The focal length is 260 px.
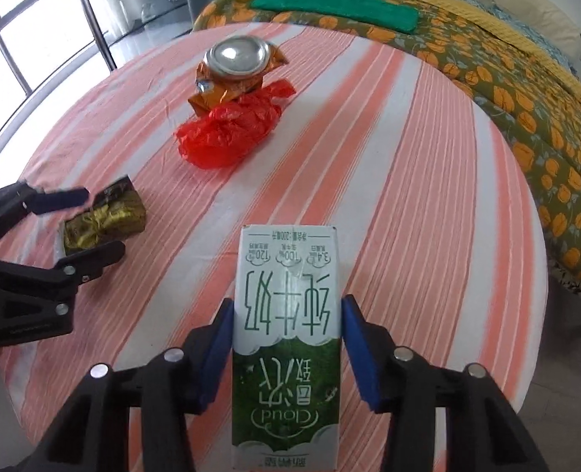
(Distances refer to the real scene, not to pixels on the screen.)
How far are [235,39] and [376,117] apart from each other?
0.153 meters

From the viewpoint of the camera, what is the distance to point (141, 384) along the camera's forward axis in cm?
6.3

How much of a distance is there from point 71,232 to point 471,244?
30.0 cm

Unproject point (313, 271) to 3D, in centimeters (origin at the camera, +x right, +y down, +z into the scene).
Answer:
(1.0, 1.6, 11.6)

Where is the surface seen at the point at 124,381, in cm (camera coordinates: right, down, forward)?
(-5.5, 4.8, 6.3)

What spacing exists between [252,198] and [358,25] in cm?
40.6

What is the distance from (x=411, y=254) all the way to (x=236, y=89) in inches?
7.42

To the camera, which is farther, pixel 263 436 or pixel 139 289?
pixel 139 289

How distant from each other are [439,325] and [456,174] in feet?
0.451

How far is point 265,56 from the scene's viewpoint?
0.185m

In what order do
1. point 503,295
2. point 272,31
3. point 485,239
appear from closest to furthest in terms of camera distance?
1. point 503,295
2. point 485,239
3. point 272,31

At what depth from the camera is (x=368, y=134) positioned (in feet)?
0.701

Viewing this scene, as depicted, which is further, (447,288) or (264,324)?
(447,288)

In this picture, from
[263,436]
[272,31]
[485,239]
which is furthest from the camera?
[272,31]

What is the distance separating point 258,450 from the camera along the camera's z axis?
0.081m

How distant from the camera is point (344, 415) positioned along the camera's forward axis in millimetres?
121

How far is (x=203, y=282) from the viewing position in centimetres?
15.6

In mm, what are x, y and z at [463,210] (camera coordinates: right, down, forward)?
(143, -22, 180)

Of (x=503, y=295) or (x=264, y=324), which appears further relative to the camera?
(x=503, y=295)

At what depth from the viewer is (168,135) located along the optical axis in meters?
0.217

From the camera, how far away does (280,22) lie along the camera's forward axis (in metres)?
0.366

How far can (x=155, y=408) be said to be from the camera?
0.051m

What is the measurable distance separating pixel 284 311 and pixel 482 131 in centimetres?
30.8
